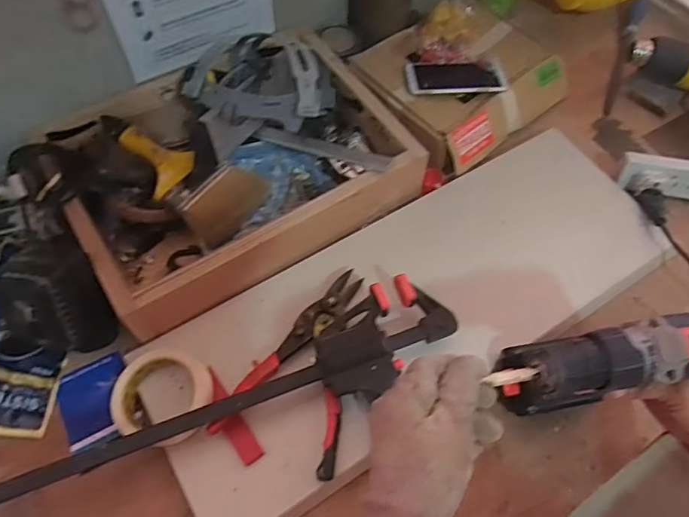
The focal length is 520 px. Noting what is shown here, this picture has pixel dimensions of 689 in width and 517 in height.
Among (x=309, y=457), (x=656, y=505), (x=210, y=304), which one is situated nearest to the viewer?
(x=309, y=457)

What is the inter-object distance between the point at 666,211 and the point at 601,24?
1.301 feet

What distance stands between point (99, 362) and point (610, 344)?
21.67 inches

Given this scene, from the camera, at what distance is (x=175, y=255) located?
67.3cm

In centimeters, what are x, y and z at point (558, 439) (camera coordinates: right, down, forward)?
(24.2, 20.4, 57.3)

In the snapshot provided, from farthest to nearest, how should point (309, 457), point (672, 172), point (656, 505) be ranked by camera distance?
1. point (656, 505)
2. point (672, 172)
3. point (309, 457)

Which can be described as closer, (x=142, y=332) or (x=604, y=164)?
(x=142, y=332)

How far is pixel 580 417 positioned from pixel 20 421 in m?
0.620

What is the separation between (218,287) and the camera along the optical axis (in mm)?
625

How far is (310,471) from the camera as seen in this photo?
53.1 centimetres

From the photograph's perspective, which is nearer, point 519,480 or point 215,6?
point 519,480

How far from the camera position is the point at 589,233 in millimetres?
745

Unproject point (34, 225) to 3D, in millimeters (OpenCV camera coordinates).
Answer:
(-340, -36, 590)

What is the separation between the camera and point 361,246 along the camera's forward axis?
0.918 m

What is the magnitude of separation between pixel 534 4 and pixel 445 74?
352mm

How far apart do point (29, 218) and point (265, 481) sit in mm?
379

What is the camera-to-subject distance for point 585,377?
385mm

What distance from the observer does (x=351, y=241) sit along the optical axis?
90.9 cm

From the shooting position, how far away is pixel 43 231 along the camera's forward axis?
598 millimetres

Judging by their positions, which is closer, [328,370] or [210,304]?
[328,370]

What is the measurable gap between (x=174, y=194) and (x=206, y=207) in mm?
43

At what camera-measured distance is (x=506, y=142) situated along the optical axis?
798 millimetres

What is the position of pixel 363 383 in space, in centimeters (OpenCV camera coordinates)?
(2.1, 13.2, 54.9)
